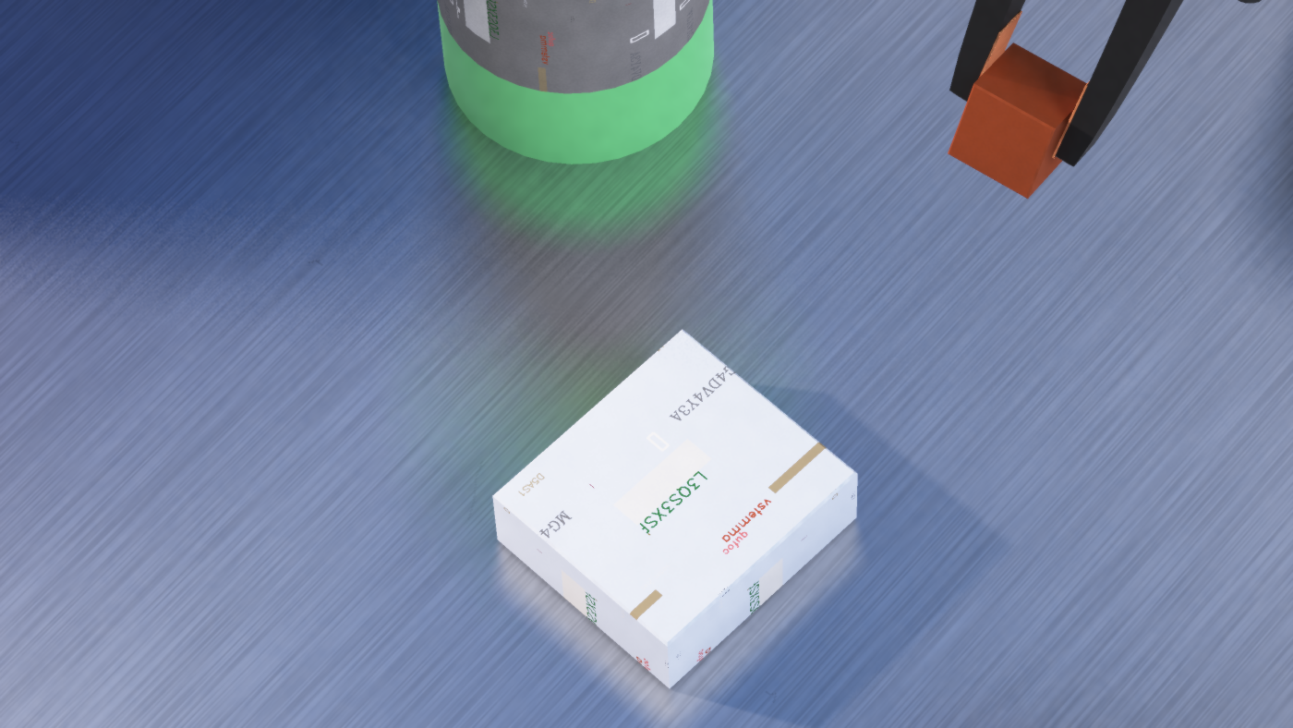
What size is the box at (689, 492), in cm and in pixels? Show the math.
Physical span: about 8.6 cm
Edges: (571, 601), (780, 410)
Apparent span = sqrt((780 - 571)^2 + (601 - 410)^2) = 283 px
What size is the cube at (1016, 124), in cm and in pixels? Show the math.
Physical span: about 3.4 cm
Edges: (988, 175), (1050, 63)
Apparent span = sqrt((1050 - 988)^2 + (175 - 63)^2) = 128 px
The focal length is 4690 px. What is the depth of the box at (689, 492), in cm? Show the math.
Distance = focal length * physical span / apparent span = 4690 * 8.6 / 283 = 142.5 cm
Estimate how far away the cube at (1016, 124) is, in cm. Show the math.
Distance = focal length * physical span / apparent span = 4690 * 3.4 / 128 = 124.6 cm
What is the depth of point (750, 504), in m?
1.405
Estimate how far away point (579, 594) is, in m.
1.410
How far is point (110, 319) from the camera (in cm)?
147.9
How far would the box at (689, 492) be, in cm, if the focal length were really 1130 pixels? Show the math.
Distance = focal length * physical span / apparent span = 1130 * 8.6 / 283 = 34.3 cm
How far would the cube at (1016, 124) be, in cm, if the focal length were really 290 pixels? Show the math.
Distance = focal length * physical span / apparent span = 290 * 3.4 / 128 = 7.7 cm
